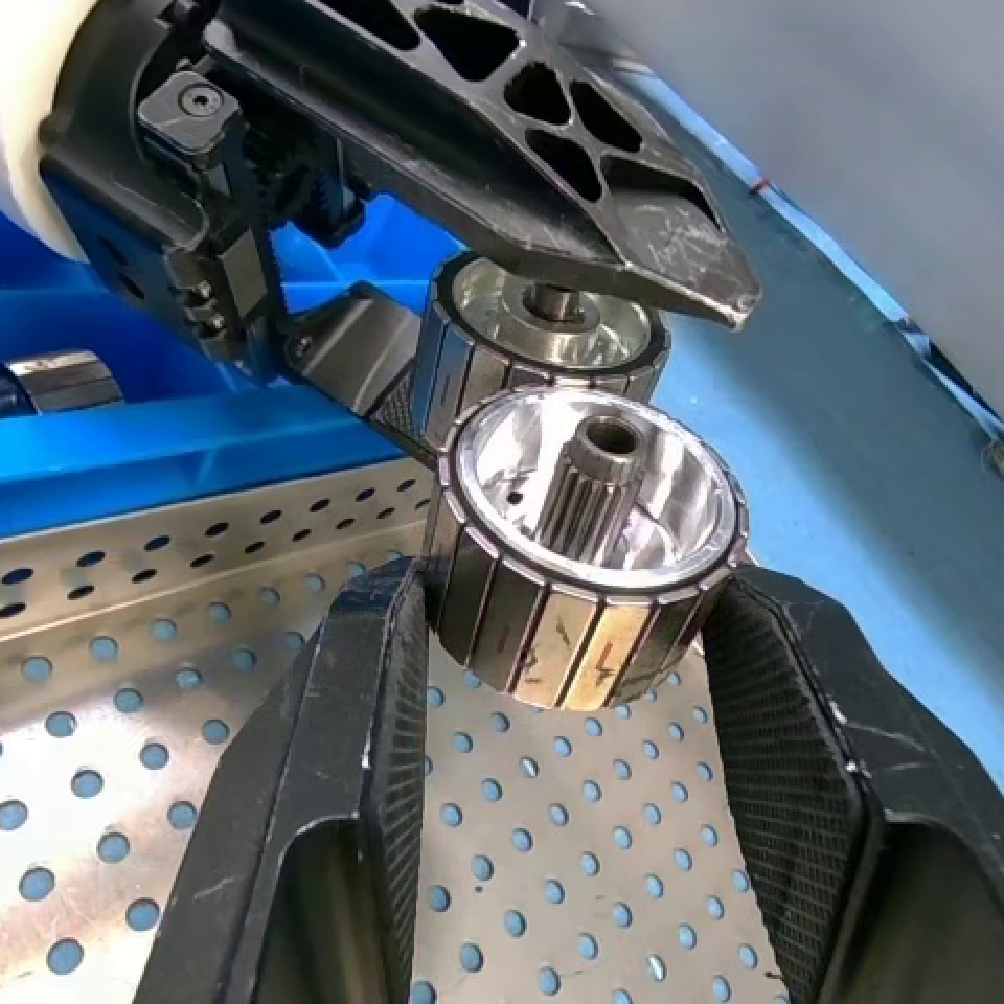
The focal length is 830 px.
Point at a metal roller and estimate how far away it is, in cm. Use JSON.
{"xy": [588, 523], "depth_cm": 8.5}
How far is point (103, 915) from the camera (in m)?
0.162
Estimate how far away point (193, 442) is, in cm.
17.1
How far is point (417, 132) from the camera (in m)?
0.097
